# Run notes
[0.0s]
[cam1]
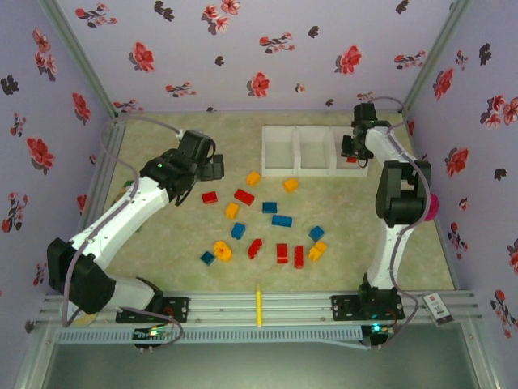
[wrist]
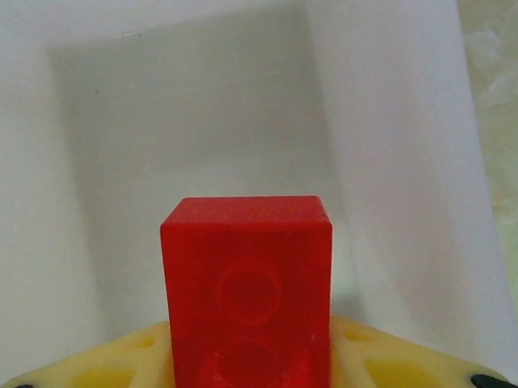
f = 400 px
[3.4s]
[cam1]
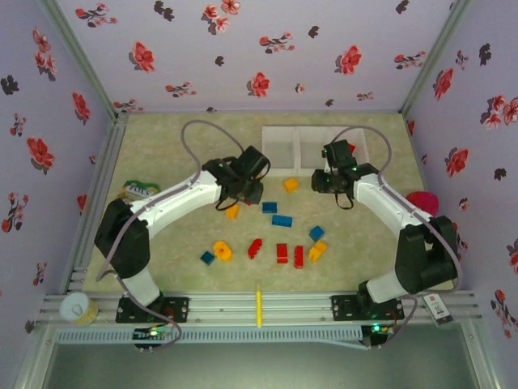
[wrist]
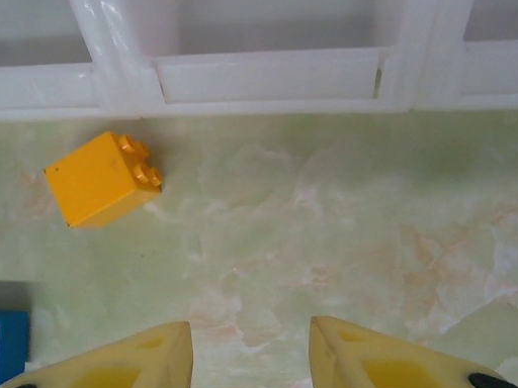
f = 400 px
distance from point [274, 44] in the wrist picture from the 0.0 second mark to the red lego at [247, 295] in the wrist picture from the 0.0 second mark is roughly 10.7 centimeters
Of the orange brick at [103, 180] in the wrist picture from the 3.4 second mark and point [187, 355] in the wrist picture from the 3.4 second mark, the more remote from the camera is the orange brick at [103, 180] in the wrist picture from the 3.4 second mark.
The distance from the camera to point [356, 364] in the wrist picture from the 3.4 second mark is 6.9 centimeters.
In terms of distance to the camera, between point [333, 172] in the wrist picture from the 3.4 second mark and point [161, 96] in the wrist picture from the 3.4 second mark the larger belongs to point [333, 172] in the wrist picture from the 3.4 second mark.
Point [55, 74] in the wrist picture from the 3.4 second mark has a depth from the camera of 17.0 centimeters.
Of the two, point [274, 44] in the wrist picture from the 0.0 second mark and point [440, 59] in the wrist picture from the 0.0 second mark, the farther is point [274, 44] in the wrist picture from the 0.0 second mark.
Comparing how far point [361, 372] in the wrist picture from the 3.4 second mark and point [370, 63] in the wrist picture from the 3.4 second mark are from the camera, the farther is point [370, 63] in the wrist picture from the 3.4 second mark.
